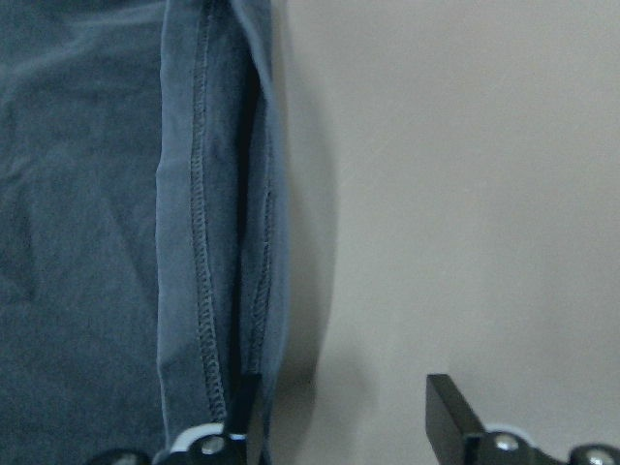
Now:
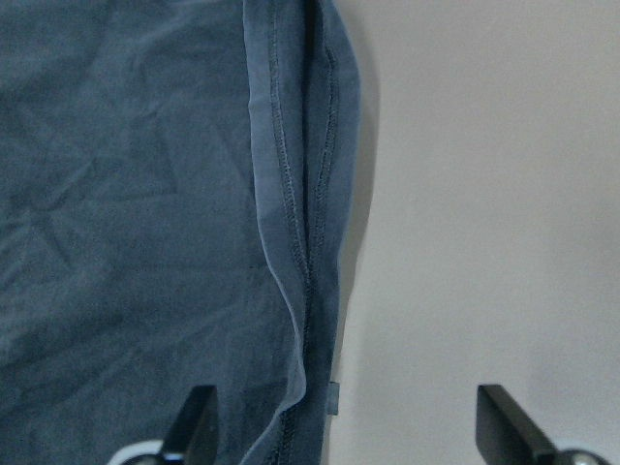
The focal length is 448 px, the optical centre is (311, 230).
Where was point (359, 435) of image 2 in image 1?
out of view
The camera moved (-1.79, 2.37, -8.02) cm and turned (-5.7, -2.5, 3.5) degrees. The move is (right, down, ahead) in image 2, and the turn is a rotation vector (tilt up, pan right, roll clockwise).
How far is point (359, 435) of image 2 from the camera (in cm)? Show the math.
Match in image 1: out of view, so can't triangulate
Estimated depth ≈ 21.5 cm
